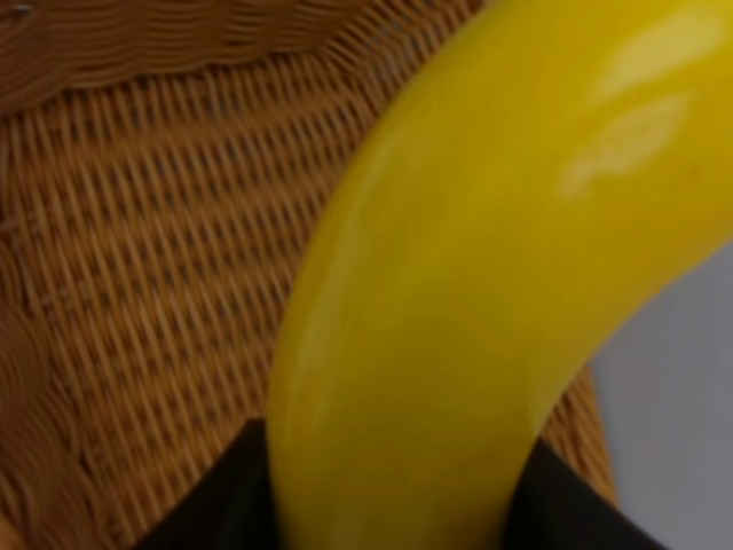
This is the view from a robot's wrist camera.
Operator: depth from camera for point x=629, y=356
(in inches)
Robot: 9.8 inches.
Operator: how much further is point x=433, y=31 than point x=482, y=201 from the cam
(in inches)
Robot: 5.8 inches.
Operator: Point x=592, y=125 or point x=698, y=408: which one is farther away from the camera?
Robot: Point x=698, y=408.
